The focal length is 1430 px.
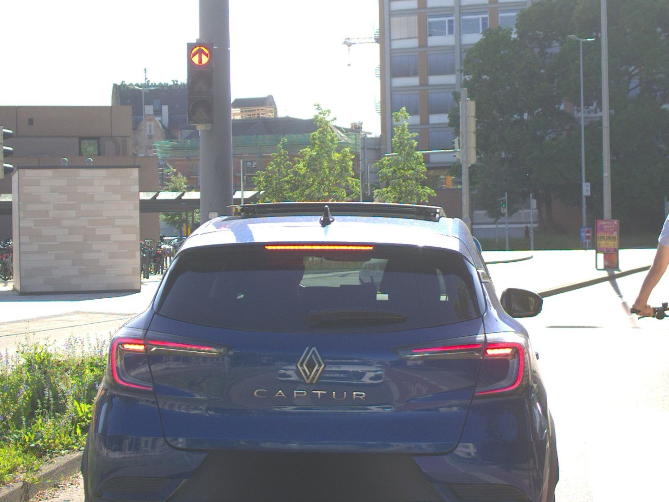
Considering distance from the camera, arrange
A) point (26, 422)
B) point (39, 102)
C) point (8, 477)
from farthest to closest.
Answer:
point (39, 102) → point (26, 422) → point (8, 477)

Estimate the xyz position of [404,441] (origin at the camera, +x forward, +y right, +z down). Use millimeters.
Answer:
(4920, 239, 647)

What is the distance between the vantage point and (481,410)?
500 centimetres

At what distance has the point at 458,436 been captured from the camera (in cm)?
492

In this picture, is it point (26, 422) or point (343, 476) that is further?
point (26, 422)

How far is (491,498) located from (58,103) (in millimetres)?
66376

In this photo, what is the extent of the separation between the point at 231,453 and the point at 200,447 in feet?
0.40

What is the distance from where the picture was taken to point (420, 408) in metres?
4.96

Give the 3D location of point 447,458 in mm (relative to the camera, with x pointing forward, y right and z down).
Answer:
(4931, 387, 707)

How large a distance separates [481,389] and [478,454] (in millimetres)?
231

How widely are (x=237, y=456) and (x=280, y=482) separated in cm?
19

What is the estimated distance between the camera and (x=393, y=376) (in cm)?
493

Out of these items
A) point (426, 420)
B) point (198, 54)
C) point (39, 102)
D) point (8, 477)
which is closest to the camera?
point (426, 420)

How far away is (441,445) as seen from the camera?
16.2 ft

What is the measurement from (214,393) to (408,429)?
69cm

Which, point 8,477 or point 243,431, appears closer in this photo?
point 243,431

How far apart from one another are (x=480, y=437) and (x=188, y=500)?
3.37ft

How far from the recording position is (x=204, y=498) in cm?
500

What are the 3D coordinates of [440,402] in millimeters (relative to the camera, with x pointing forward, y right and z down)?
(4957, 368, 519)

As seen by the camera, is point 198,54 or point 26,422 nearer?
point 26,422

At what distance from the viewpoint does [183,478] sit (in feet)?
16.4

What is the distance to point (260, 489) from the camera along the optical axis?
4896 millimetres

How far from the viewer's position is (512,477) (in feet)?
16.3
